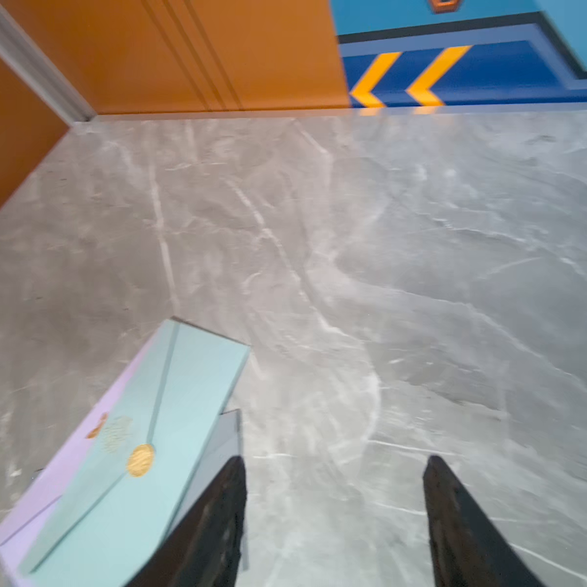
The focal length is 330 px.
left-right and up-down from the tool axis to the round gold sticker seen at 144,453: Left: 17.5 centimetres and down: 17.3 centimetres.
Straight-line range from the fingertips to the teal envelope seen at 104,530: 30.3 centimetres.
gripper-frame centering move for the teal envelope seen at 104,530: Left: 19.6 centimetres and down: 20.9 centimetres.
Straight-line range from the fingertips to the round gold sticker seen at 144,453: 28.4 centimetres.
